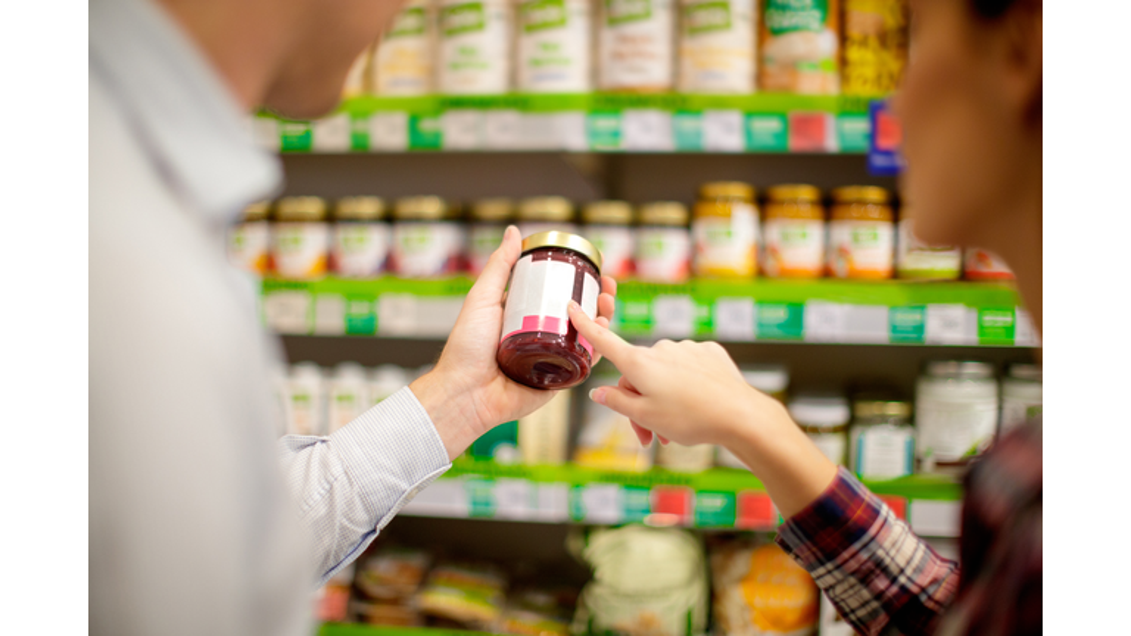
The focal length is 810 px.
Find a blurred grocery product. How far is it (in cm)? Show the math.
Location: (955, 412)
Endpoints: (938, 470), (968, 361)
Apparent span = sqrt((968 - 938)^2 + (470 - 361)^2) = 113 px
Actual span: about 13.5 cm
Depth = focal length * actual span / apparent span = 810 * 13.5 / 113 = 96.8 cm
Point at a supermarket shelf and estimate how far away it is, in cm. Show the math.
Location: (686, 312)
Endpoints: (262, 306), (1028, 318)
Apparent span = sqrt((1028 - 262)^2 + (318 - 306)^2) = 766 px
Actual span: about 89.1 cm
Depth = focal length * actual span / apparent span = 810 * 89.1 / 766 = 94.2 cm
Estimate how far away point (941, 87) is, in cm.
45.3
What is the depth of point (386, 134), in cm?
99.9
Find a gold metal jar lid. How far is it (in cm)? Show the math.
Location: (564, 243)
Endpoints: (523, 239), (600, 253)
Apparent span = sqrt((600 - 523)^2 + (253 - 239)^2) = 78 px
Actual span: about 6.2 cm
Depth = focal length * actual span / apparent span = 810 * 6.2 / 78 = 64.4 cm
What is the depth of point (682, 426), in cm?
60.8
